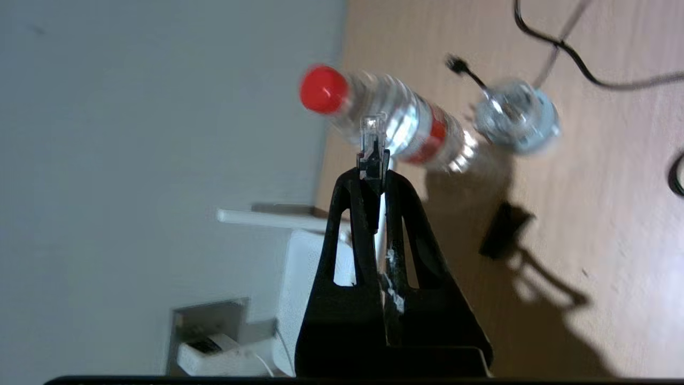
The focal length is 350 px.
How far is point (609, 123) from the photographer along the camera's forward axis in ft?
0.982

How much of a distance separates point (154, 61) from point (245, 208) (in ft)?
0.637

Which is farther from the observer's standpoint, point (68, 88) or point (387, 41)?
point (387, 41)

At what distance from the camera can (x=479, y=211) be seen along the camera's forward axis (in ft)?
1.212

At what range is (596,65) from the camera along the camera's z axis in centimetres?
30.9

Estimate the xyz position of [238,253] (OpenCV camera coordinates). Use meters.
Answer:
(-0.133, 0.073, 0.452)

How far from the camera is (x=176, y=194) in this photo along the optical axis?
0.384 m

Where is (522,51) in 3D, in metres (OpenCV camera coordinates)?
(0.186, -0.150, 0.353)

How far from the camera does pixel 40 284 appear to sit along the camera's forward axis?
1.002ft

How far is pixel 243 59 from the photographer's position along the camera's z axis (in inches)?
16.77

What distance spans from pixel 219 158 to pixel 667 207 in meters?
0.432

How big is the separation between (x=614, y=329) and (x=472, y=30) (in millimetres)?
328

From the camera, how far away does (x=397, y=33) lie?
0.463m

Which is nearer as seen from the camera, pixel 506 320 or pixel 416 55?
pixel 506 320

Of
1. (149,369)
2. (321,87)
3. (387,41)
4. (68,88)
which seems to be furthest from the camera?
(387,41)

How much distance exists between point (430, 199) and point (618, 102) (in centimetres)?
19.4

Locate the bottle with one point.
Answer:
(389, 122)

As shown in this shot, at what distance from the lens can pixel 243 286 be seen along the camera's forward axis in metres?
0.463
